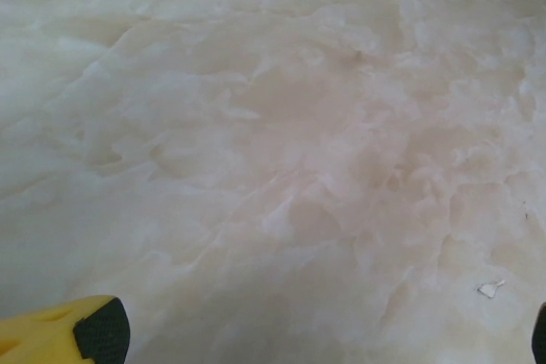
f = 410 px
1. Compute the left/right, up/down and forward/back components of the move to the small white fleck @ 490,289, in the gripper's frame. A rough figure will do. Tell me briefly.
You'd move 74 mm right, 61 mm down and 77 mm forward.
